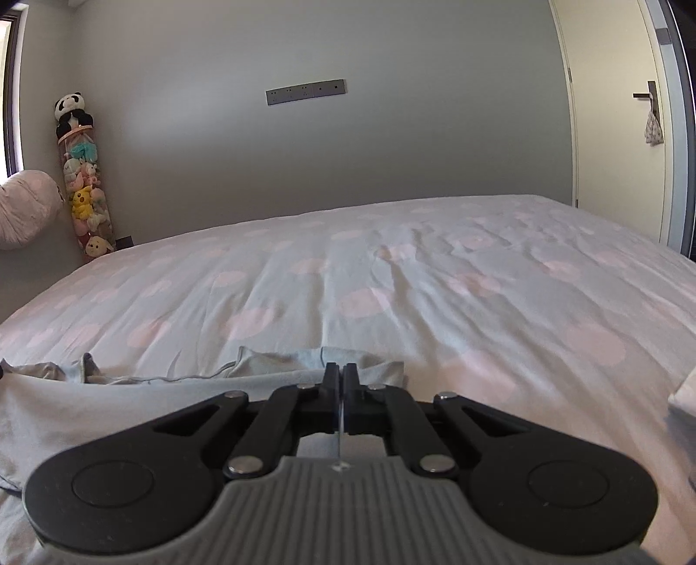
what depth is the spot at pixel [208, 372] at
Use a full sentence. The estimated depth of the spot at pixel [208, 372] from the camera is 0.30 m.
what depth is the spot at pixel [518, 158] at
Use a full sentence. The estimated depth of the spot at pixel [518, 158] from the camera is 1.66 m.
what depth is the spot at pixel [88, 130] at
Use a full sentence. The estimated depth of the spot at pixel [88, 130] from the camera is 1.40 m.
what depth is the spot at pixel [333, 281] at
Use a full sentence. The estimated depth of the spot at pixel [333, 281] from the camera is 0.47 m.
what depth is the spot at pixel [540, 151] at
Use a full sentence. The estimated depth of the spot at pixel [540, 151] from the camera is 1.63 m.
